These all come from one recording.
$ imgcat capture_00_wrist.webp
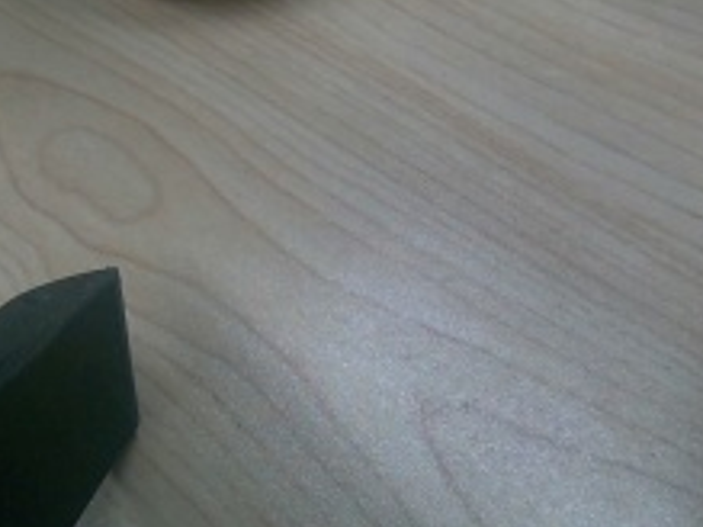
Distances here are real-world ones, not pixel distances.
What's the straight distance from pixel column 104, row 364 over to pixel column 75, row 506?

Around 15 millimetres.

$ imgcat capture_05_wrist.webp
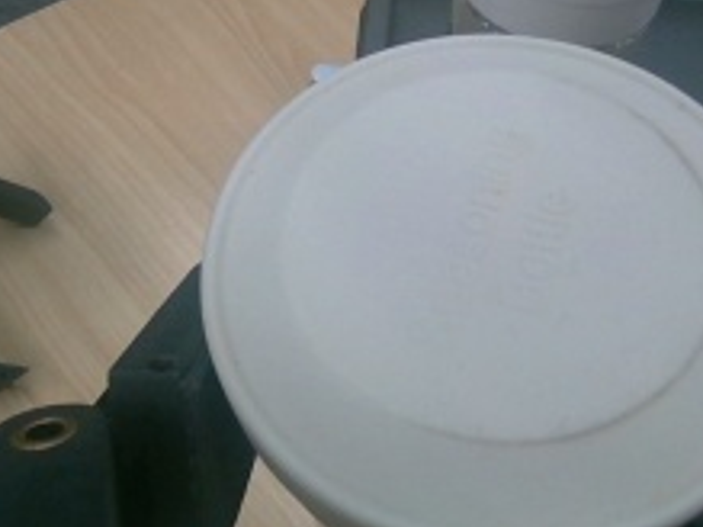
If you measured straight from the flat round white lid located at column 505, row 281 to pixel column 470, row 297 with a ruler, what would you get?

Around 4 millimetres.

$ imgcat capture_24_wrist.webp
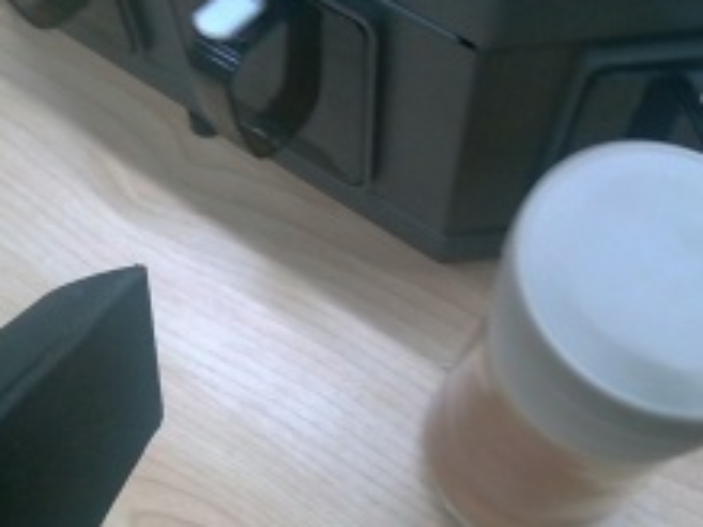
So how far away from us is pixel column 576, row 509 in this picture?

Around 167 millimetres.

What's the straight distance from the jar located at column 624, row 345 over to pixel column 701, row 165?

Around 42 millimetres.

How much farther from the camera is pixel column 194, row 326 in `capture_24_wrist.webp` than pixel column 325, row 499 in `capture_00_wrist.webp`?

165 millimetres.

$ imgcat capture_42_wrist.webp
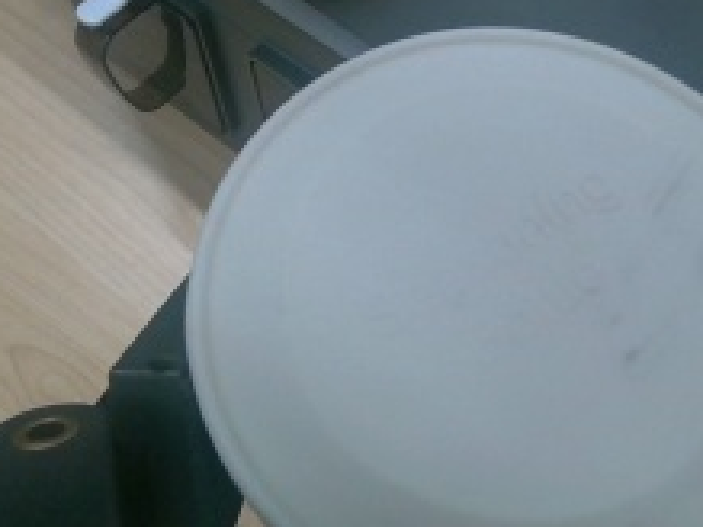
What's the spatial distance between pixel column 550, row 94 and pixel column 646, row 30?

Around 179 millimetres.

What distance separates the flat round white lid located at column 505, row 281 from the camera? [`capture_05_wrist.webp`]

Around 72 millimetres.

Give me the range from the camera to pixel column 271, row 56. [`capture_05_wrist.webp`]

Around 453 millimetres.

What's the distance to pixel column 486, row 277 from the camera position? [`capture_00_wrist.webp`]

Around 100 millimetres.

